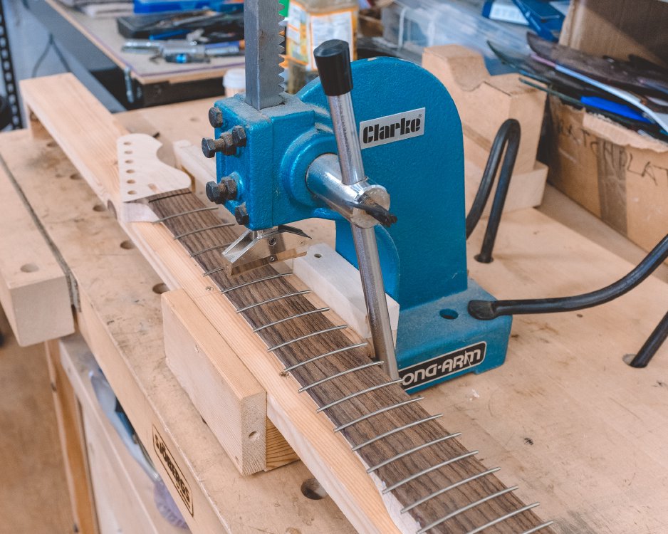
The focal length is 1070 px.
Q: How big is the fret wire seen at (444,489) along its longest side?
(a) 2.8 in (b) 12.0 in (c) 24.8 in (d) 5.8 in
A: (a) 2.8 in
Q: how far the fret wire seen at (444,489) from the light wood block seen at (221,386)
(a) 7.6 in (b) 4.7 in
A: (a) 7.6 in
